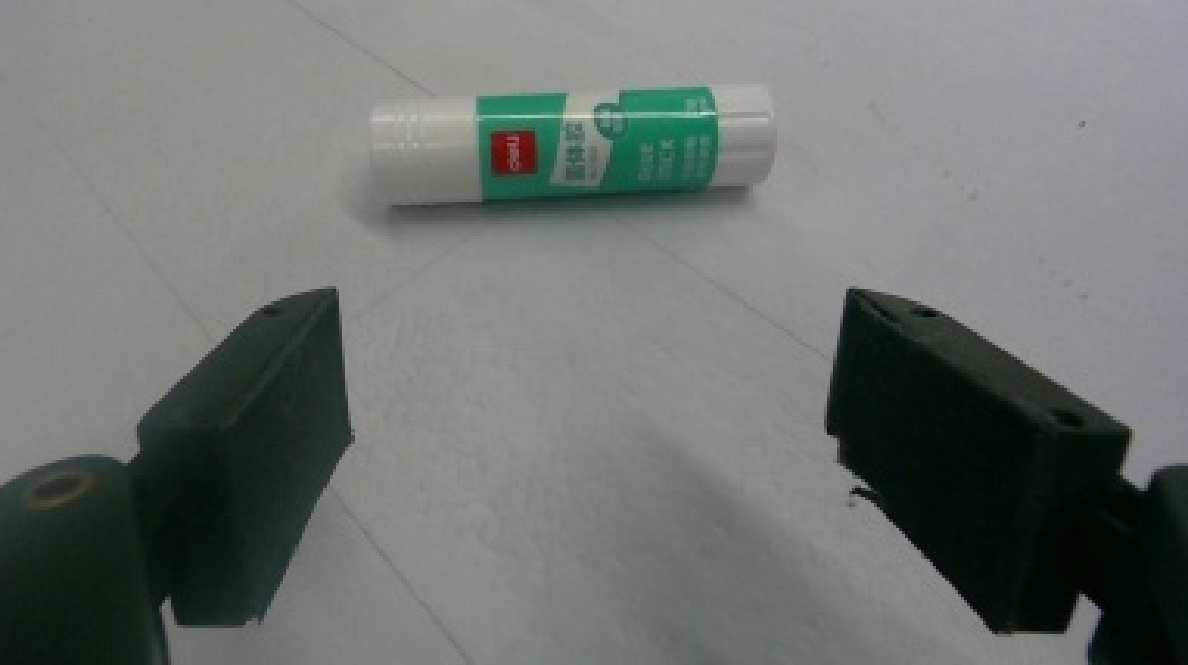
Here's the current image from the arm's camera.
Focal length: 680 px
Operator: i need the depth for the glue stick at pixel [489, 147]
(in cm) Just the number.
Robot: 15.8
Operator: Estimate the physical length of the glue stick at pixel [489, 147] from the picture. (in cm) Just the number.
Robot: 9.6
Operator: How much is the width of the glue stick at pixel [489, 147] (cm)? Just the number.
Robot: 2.3
